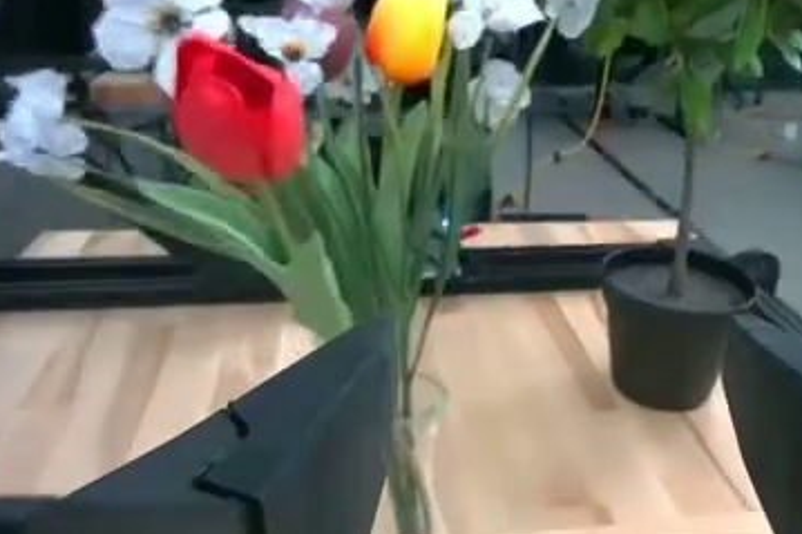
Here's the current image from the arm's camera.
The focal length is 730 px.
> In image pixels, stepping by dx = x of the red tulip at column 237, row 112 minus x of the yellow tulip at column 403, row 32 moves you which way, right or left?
left
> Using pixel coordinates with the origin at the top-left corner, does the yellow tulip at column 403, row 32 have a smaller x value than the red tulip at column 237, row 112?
no
